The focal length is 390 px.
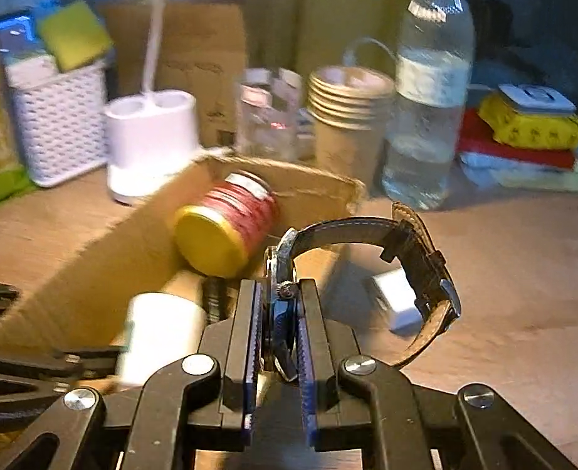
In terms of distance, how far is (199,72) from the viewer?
367 millimetres

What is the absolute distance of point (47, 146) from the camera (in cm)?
32.6

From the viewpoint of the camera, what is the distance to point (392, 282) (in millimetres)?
258

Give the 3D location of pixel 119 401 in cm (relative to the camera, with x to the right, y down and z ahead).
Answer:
(-3.6, 3.8, 7.4)

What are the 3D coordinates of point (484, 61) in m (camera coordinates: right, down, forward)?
(0.321, -0.269, 0.520)

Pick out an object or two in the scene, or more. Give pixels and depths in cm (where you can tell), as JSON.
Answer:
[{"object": "lit lamp", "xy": [150, 142], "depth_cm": 35.4}, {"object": "watch", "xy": [284, 299], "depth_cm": 11.6}, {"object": "white charger", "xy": [397, 299], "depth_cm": 24.6}, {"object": "water bottle", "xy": [429, 92]}, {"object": "white basket", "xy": [56, 123], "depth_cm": 32.0}, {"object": "tabletop", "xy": [563, 343], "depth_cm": 23.0}]

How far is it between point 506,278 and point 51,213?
0.416m

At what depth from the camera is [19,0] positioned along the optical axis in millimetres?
367

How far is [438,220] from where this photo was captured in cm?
34.4

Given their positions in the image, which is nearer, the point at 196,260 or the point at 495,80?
the point at 196,260

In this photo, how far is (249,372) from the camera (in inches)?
3.32

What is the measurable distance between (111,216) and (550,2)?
0.699 meters

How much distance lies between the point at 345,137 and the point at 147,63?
225 millimetres

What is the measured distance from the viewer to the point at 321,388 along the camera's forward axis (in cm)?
7.8

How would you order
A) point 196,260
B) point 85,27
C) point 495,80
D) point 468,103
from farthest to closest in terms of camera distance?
point 495,80
point 468,103
point 85,27
point 196,260

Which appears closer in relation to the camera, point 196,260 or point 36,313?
point 36,313

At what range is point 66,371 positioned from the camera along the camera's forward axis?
0.155 metres

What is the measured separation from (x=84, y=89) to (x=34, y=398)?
0.310 m
